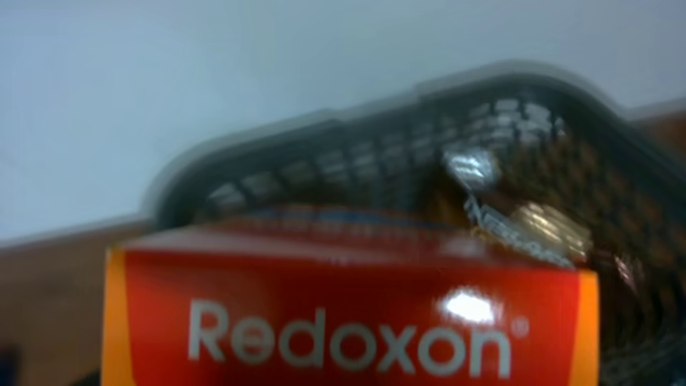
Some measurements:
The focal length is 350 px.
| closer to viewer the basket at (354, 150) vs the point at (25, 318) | basket at (354, 150) |
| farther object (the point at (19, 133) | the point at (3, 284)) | point at (3, 284) |
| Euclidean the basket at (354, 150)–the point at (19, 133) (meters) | 0.42 |
